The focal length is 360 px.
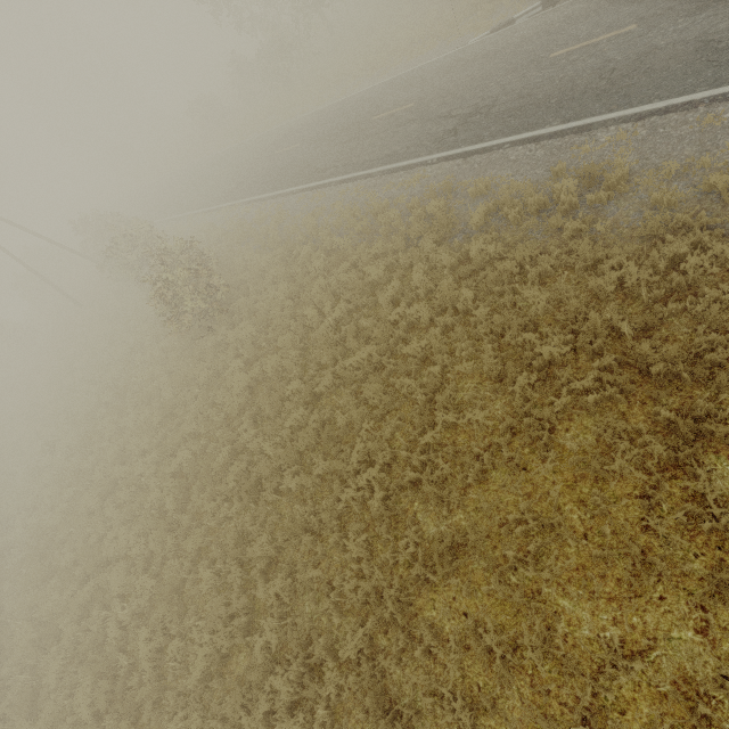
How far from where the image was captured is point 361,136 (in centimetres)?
1600

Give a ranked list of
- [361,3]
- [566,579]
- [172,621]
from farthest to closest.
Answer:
[361,3] > [172,621] > [566,579]

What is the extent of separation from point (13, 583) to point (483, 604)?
15.8 m

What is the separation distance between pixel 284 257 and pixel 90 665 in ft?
44.3

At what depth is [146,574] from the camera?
30.7ft

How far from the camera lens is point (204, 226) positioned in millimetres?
21562

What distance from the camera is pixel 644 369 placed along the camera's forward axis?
6.04 metres

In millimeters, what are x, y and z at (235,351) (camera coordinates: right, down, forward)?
(-4589, -465, 12938)

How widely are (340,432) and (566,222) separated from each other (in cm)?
695

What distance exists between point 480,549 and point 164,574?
8.23 metres

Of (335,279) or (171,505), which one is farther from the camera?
(335,279)

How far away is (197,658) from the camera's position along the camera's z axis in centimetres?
696

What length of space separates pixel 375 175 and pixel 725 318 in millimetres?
11779

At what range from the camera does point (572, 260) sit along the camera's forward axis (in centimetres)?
759

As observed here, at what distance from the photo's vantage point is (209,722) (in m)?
6.88

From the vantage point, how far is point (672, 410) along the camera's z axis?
5238 mm

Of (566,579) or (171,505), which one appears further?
(171,505)

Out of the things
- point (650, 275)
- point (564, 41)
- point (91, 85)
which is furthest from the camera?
point (91, 85)

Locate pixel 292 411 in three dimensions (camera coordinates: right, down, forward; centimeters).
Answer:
(-186, 122, 938)

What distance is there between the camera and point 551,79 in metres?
10.9

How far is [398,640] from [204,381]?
32.8 ft

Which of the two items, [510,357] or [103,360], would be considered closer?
[510,357]
